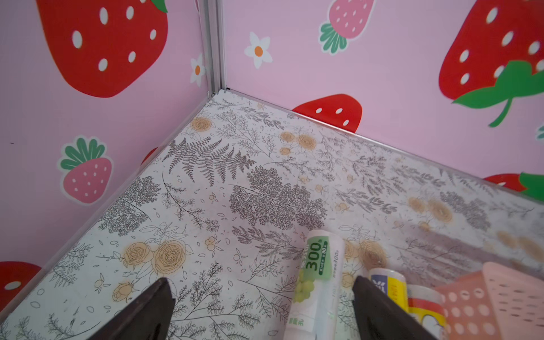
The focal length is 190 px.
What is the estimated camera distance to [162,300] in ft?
0.268

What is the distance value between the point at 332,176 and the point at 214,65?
35.4 cm

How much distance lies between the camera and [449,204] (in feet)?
1.125

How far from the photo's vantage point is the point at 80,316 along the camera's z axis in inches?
7.97

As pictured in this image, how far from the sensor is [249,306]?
0.738ft

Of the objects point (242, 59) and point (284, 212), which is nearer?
point (284, 212)

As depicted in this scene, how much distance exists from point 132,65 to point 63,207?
20.4 cm

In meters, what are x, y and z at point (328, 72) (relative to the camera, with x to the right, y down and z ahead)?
(0.128, -0.198, 0.387)

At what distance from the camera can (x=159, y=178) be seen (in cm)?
30.6

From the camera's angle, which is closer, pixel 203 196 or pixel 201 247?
pixel 201 247

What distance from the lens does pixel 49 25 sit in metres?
0.185

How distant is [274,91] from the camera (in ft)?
1.496

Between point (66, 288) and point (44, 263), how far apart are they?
0.190ft

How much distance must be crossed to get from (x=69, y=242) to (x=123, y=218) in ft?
0.230

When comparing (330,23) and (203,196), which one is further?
(330,23)

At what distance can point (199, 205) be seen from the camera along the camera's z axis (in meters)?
0.287

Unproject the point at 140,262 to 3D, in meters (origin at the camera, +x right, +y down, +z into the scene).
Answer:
(-0.156, 0.102, 0.237)
